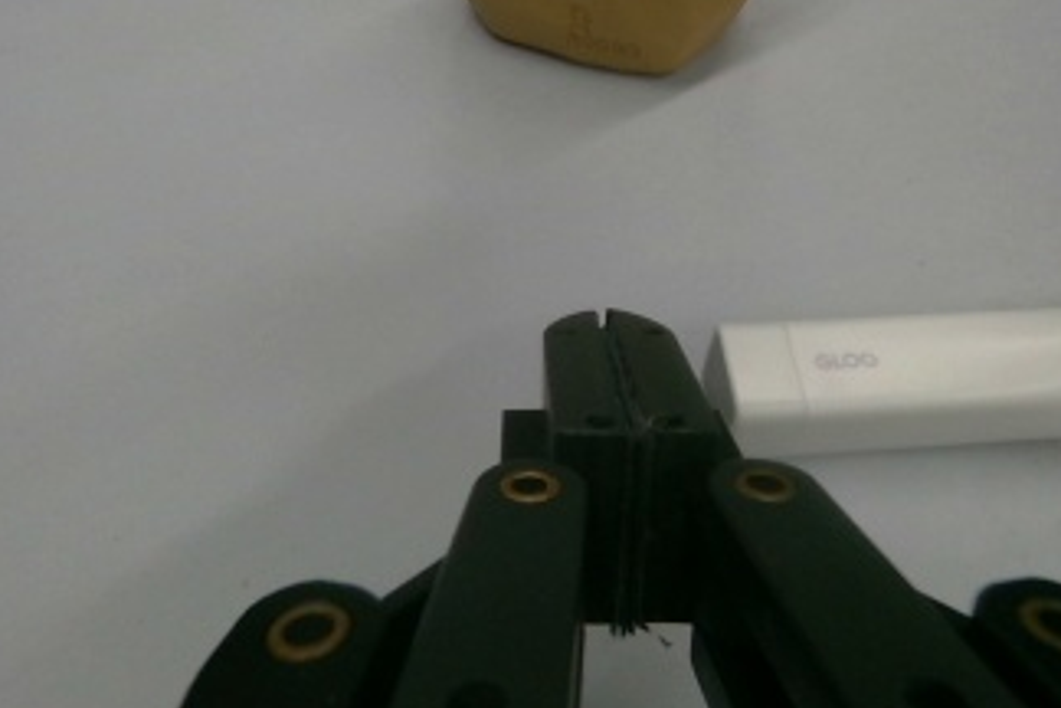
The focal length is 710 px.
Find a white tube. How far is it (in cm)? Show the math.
Location: (833, 388)
Opposite edges: (961, 314), (967, 442)
Apparent size = √((967 − 961)² + (442 − 314)²) = 128 px
Actual size ≈ 2.3 cm
Depth = focal length × actual size / apparent size = 710 × 2.3 / 128 = 12.8 cm
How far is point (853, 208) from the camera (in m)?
0.171
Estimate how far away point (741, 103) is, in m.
0.192
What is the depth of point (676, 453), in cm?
7.7
